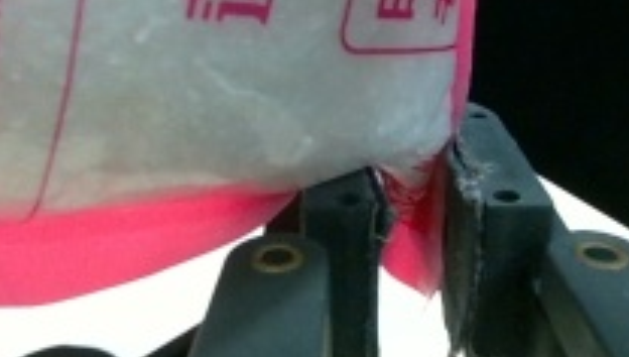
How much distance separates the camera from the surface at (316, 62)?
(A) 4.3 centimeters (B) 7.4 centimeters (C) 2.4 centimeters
B
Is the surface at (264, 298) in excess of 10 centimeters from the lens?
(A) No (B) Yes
A
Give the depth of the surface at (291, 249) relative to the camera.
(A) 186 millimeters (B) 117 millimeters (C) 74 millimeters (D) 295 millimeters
C
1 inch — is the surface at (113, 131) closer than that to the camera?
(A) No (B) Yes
A
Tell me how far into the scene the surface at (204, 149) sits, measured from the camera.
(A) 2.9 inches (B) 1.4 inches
A
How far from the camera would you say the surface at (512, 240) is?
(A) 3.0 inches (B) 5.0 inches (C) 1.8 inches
A
